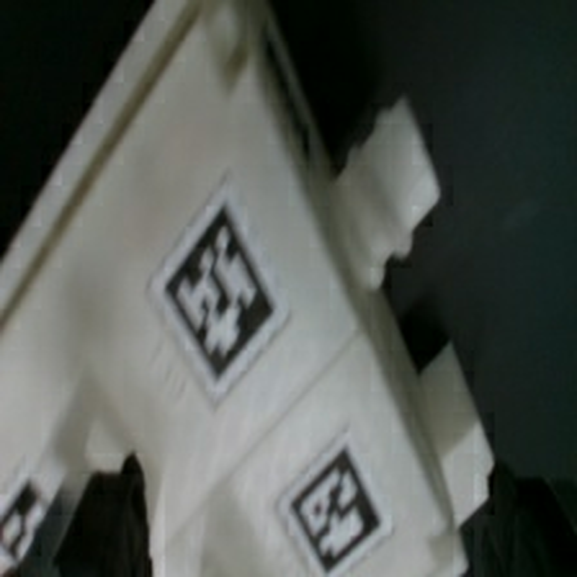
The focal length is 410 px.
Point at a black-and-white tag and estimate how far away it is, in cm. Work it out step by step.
Pixel: (217, 292)
Edge pixels: (166, 317), (269, 269)
Apparent size = √((269 − 166)² + (317 − 269)²) = 114 px
True size ≈ 2.8 cm
Depth = focal length × true size / apparent size = 410 × 2.8 / 114 = 10.1 cm
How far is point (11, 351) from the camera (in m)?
0.11
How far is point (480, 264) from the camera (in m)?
0.16
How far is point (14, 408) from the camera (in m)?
0.11
